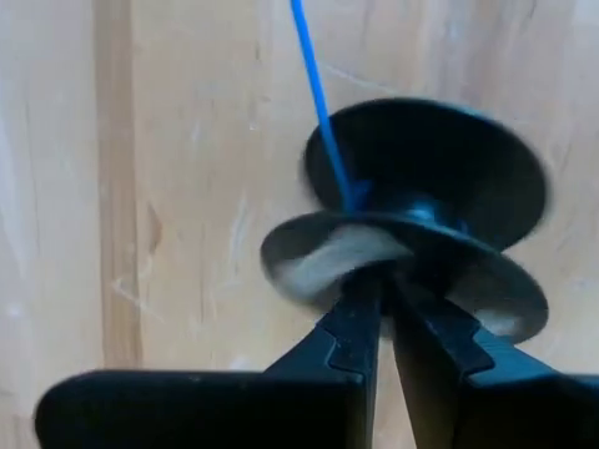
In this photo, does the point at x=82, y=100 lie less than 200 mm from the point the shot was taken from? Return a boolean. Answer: True
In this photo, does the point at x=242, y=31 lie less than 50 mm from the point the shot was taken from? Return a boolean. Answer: False
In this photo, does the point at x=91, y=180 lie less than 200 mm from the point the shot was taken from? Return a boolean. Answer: True
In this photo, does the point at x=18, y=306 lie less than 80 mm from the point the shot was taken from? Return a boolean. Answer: False
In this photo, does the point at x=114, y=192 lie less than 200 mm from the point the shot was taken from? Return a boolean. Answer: True
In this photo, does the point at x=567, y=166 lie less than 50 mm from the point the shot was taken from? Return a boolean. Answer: False
